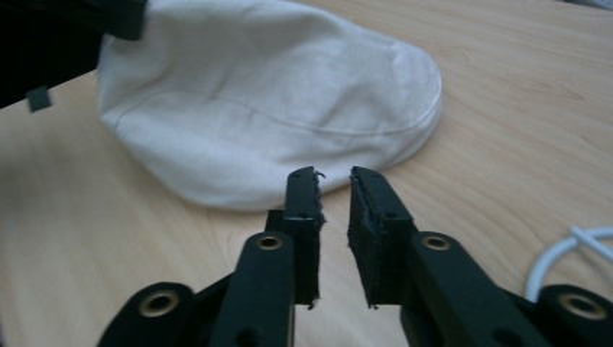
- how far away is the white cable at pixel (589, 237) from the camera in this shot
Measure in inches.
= 6.7
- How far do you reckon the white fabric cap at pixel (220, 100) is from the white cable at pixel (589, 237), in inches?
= 8.9
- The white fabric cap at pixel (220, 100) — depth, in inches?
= 8.0
